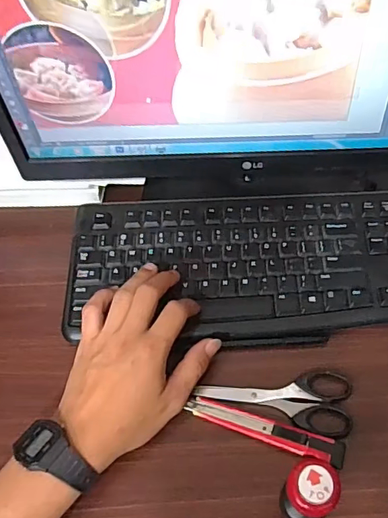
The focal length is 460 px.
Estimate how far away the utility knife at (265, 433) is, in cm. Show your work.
Edges: (187, 404), (344, 458)
Actual size across the line of sight ≈ 13.8 cm
Size in pixels = sqrt((344 - 187)^2 + (458 - 404)^2) = 166 px
Distance from the camera = focal length * actual size / size in pixels = 460 * 13.8 / 166 = 38.2 cm
